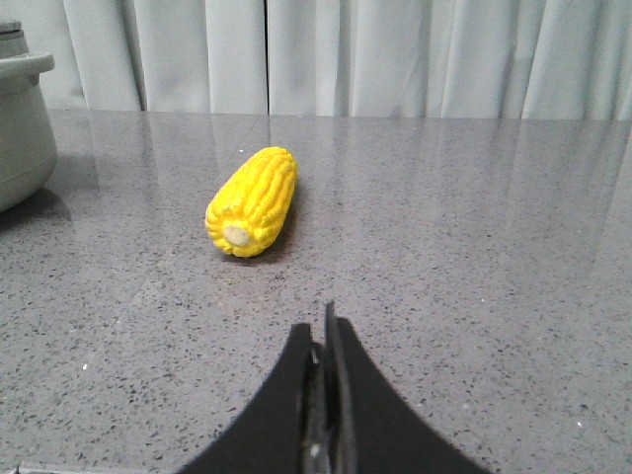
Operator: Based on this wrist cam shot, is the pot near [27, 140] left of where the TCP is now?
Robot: yep
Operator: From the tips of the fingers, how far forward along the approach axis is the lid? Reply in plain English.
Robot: The remaining forward travel before the fingers are even with the lid is 30.7 cm.
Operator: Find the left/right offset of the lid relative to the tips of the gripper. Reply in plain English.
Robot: The left/right gap between the gripper fingers and the lid measures 23.5 cm to the left.
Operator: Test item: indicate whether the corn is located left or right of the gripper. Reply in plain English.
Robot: To grasp the corn, the jaws have to slide left.
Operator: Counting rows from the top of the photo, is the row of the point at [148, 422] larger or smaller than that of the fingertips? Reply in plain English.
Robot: The row number is larger for the point at [148, 422].
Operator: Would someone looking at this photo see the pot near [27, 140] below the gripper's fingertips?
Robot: Nope.
